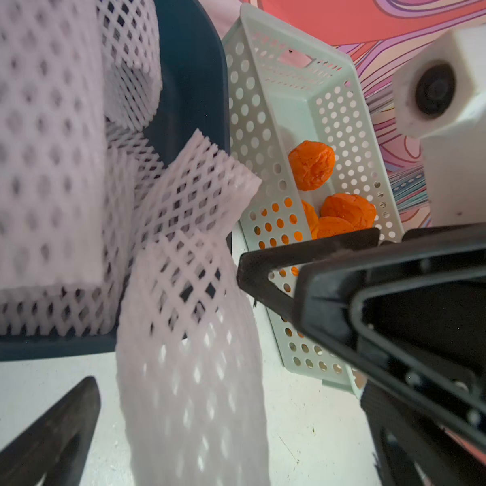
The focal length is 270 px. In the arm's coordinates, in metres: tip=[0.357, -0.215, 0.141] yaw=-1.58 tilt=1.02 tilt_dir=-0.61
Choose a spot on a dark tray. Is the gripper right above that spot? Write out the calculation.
Dark tray: pixel (194, 84)
Spot straight below the gripper: (105, 364)
Gap right in the image ≈ 0.034 m
Gap up in the image ≈ 0.216 m
Image right, in the arm's axes = (cos(yaw), sin(yaw)) = (cos(-1.58), sin(-1.58)) = (-0.009, -1.000)
Image up, in the arm's axes = (-sin(yaw), cos(yaw)) = (1.000, -0.009)
Move = gap right × image right + gap up × image up = 0.034 × (-0.009, -1.000) + 0.216 × (1.000, -0.009) = (0.216, -0.036) m
New position = tip + move = (0.357, -0.215) + (0.216, -0.036) = (0.573, -0.251) m
Distance to move = √(0.216² + (-0.036)²) = 0.219 m
Lined up (within 0.02 m)? 0.219 ≥ 0.02, so no
